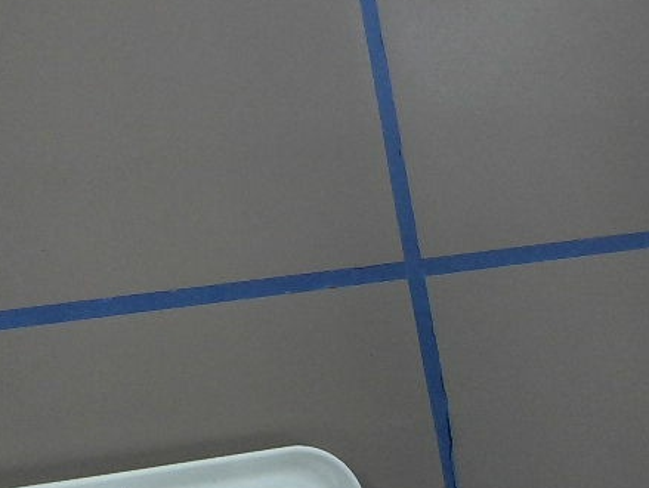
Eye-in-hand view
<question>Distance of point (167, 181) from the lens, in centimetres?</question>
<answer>37 cm</answer>
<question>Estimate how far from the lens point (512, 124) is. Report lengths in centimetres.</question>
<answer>41 cm</answer>
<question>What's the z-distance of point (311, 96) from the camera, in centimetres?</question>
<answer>40 cm</answer>
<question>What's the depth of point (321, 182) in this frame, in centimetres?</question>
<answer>39 cm</answer>
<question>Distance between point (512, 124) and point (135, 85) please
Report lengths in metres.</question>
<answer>0.22 m</answer>
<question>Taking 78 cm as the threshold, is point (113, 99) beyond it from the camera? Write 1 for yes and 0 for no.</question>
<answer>0</answer>
